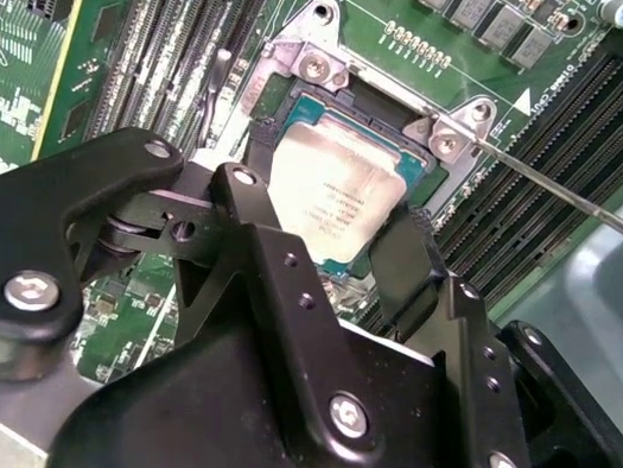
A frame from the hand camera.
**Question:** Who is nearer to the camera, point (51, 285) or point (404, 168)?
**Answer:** Point (51, 285).

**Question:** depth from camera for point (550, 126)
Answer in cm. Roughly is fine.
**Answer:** 14 centimetres.

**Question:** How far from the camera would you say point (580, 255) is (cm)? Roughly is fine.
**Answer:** 17 centimetres.

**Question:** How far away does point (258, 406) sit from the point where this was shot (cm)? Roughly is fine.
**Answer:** 6 centimetres.

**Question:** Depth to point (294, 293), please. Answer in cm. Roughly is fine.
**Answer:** 8 centimetres.

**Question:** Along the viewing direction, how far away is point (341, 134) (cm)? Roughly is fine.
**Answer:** 14 centimetres.

